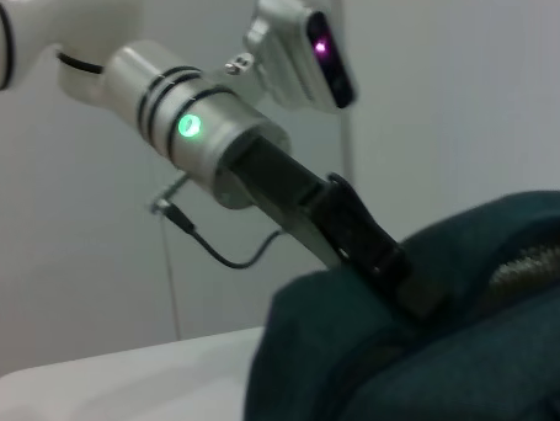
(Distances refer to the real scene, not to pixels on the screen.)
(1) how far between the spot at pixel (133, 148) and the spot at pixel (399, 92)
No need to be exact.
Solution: 0.6 meters.
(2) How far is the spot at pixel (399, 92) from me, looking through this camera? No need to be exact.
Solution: 1.0 meters.
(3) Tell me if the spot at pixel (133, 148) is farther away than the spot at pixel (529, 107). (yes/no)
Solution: Yes.
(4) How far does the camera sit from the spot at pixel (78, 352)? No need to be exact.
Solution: 1.5 meters.
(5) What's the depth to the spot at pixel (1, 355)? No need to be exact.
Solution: 1.5 meters.
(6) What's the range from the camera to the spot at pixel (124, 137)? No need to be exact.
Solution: 1.4 meters.
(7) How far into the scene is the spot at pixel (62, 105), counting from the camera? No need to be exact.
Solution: 1.4 meters.
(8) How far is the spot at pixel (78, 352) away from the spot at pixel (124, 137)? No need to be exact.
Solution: 0.5 meters.
